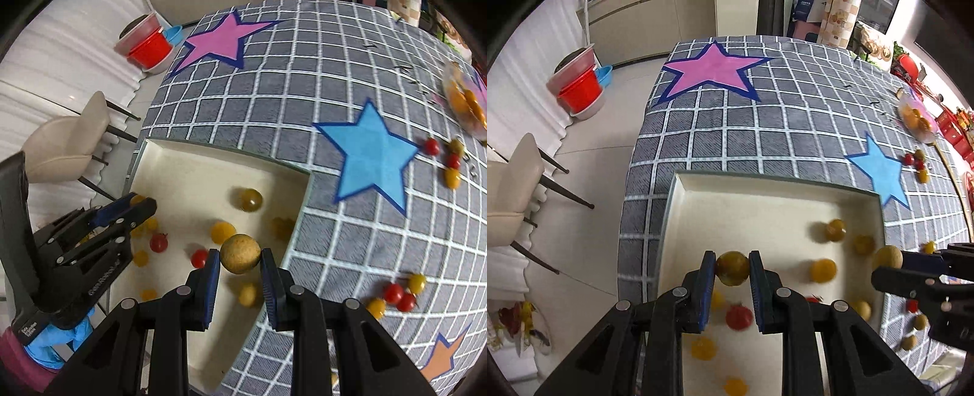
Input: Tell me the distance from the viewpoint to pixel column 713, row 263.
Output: Its depth is about 10.5cm.
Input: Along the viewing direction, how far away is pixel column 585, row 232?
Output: Maybe 72.1cm.
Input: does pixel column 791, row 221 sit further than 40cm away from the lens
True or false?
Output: false
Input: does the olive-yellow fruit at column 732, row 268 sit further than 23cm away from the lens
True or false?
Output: false
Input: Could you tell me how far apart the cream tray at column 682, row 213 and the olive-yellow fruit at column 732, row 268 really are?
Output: 9.2cm
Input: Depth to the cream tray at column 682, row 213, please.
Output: Its depth is about 18.1cm.
